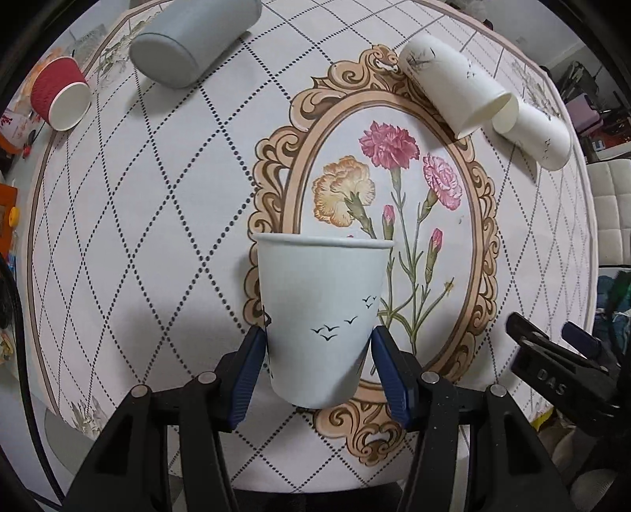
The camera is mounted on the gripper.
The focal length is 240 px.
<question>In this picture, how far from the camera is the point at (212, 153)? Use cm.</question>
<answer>15.4 centimetres</answer>
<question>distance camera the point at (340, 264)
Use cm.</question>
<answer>8.8 centimetres</answer>
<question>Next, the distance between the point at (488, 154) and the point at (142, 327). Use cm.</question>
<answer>34.8 centimetres</answer>
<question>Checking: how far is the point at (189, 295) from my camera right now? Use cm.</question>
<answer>15.4 centimetres</answer>
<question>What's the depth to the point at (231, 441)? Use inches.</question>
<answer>6.2 inches</answer>
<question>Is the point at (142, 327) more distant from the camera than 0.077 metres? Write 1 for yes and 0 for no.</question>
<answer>1</answer>
